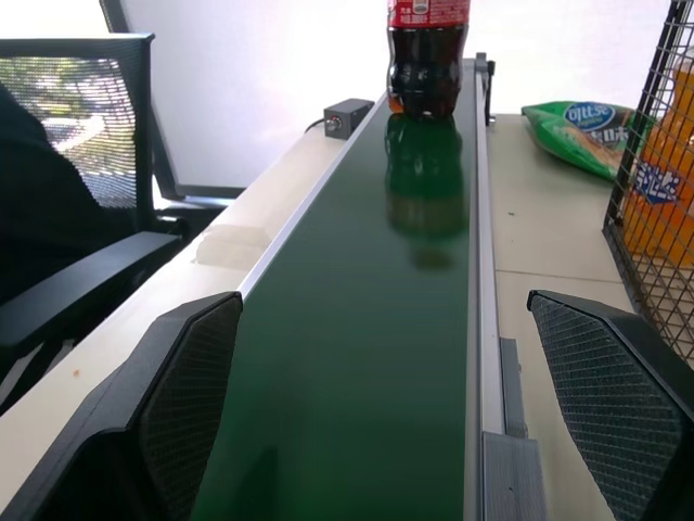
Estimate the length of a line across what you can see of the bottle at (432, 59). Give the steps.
Physical size ≈ 5.3 cm
Endpoints: (390, 59), (461, 59)
Size in the image = 461 − 390 = 71 px
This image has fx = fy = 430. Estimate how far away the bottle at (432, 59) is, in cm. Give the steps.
Depth = focal length × physical size ÷ size in the image = 430 × 5.3 ÷ 71 = 32.1 cm
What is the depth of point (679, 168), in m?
0.245
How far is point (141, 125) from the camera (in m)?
0.678
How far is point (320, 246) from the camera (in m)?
0.185
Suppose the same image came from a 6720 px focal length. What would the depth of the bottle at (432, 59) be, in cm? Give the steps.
Depth = focal length × physical size ÷ size in the image = 6720 × 5.3 ÷ 71 = 501.6 cm
